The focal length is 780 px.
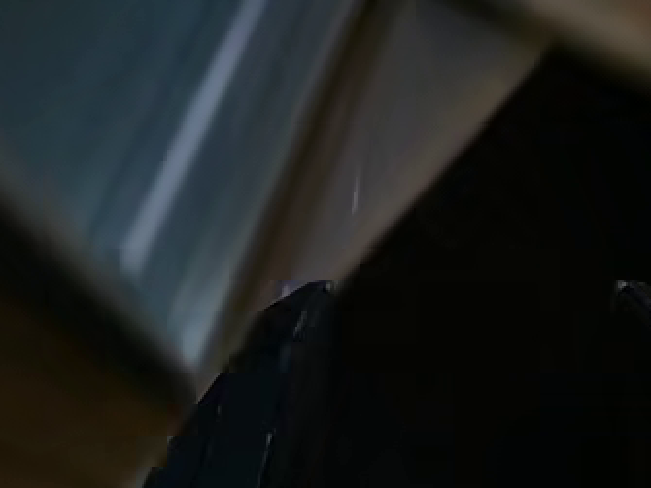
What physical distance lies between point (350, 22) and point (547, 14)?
0.615ft

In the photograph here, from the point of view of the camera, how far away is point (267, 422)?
7.7 cm

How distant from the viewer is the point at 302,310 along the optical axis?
0.321ft

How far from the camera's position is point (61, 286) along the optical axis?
329 millimetres

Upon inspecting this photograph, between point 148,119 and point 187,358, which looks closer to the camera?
point 148,119

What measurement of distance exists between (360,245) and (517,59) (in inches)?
10.49

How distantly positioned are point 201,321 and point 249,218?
0.300 feet

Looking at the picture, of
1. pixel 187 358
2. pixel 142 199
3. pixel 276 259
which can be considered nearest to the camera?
pixel 142 199

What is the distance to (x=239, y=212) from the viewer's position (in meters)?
0.623

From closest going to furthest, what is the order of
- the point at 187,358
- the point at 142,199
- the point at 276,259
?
the point at 142,199 < the point at 187,358 < the point at 276,259

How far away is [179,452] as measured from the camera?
0.079m

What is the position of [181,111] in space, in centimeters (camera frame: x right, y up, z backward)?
(-7.7, 7.1, -42.8)

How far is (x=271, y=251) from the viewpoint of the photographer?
0.707 meters

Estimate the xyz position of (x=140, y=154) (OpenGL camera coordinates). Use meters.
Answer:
(-0.096, 0.047, -0.421)

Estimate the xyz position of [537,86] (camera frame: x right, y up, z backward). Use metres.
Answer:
(0.216, 0.161, -0.776)

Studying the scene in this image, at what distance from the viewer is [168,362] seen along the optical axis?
0.502 metres

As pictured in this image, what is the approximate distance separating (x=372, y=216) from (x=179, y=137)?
1.063 feet

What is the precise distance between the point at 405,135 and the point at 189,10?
0.340 m

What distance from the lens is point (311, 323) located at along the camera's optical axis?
9.6 cm

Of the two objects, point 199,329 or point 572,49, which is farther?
point 572,49

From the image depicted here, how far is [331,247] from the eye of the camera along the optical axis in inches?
27.97

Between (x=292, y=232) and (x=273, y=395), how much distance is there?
63.3 centimetres
